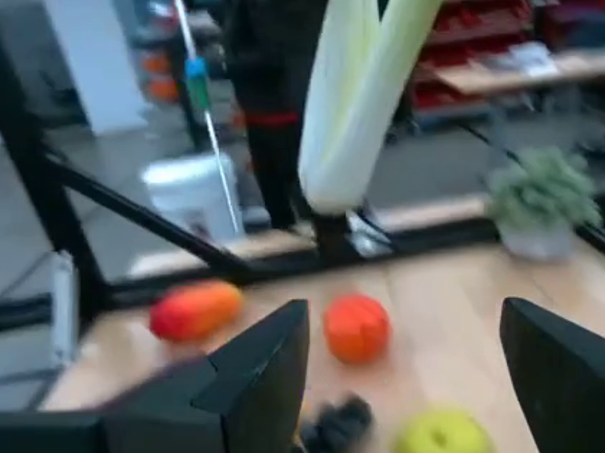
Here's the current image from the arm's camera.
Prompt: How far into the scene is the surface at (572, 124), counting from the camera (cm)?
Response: About 316.0 cm.

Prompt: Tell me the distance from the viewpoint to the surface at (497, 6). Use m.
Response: 3.595 m or so.

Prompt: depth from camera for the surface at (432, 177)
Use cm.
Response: It's about 310.4 cm away.

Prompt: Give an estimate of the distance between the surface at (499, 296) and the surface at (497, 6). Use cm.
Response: About 380.8 cm apart.

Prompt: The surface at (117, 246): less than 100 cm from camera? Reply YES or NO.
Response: NO.

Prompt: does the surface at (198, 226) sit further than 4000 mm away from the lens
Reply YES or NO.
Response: NO.

